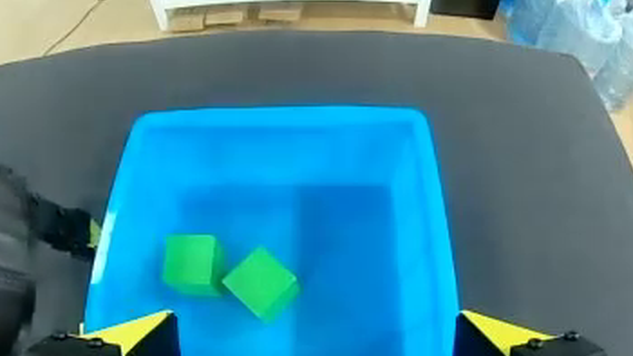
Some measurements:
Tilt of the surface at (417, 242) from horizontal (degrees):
88
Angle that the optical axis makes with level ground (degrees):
59
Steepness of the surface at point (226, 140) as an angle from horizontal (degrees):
90
